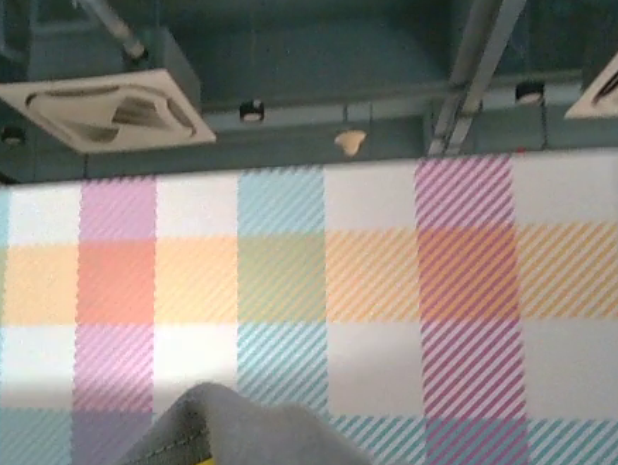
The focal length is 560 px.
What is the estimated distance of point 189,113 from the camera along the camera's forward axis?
303.0cm

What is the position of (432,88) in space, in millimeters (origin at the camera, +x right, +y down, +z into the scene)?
(746, -875, 3545)

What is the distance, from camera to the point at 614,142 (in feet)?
12.001

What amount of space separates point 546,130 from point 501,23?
3.348 feet

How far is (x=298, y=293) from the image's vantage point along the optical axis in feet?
1.769

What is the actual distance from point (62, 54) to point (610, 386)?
278.4 centimetres

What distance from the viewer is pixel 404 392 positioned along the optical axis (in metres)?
0.512

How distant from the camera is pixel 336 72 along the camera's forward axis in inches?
140.80

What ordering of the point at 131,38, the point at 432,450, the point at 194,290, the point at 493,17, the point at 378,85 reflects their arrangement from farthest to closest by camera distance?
1. the point at 378,85
2. the point at 493,17
3. the point at 131,38
4. the point at 194,290
5. the point at 432,450

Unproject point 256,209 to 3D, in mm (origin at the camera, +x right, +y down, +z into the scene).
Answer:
(-54, -22, 561)

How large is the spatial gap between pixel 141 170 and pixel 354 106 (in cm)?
146.0

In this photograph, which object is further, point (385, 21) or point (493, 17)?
point (385, 21)

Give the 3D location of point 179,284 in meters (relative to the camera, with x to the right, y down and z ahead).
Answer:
(-0.131, 0.053, 0.552)

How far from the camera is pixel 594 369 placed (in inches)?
19.78

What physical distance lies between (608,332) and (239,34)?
11.457 ft

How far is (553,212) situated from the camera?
1.751ft

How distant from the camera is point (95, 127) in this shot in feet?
10.112

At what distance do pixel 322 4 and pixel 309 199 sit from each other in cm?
312.7

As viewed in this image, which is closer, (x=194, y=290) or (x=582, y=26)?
(x=194, y=290)

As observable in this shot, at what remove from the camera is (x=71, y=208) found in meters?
0.581

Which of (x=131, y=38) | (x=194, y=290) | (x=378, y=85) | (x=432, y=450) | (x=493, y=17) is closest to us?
(x=432, y=450)

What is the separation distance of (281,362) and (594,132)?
3660 millimetres

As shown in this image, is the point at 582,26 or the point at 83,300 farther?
the point at 582,26
